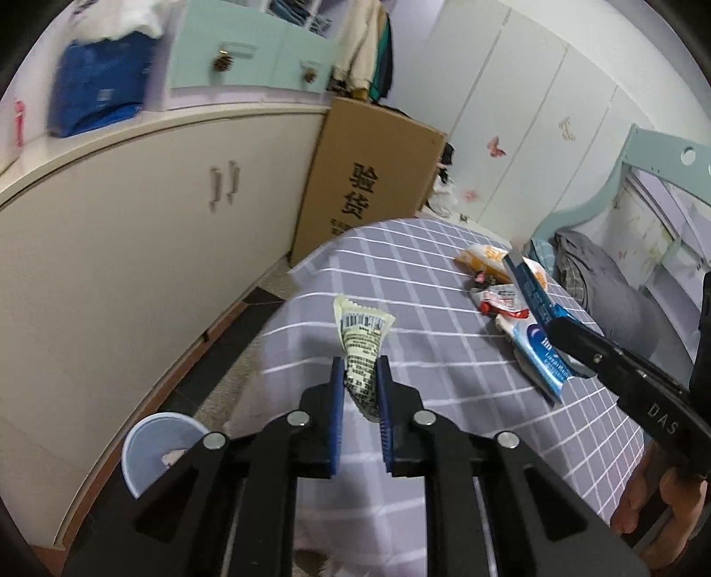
Q1. Verify: point (408, 82) has smaller depth from the camera than point (226, 169).
A1. no

Q2. For this photo, is point (271, 293) or point (165, 286) closer to the camera?
A2. point (165, 286)

Q3. Estimate the camera's range to point (320, 186). Give it in cm. Number only.
A3. 104

Q4. Estimate the true distance between point (226, 169) and point (165, 286). Give it in cm. Number only.
A4. 33

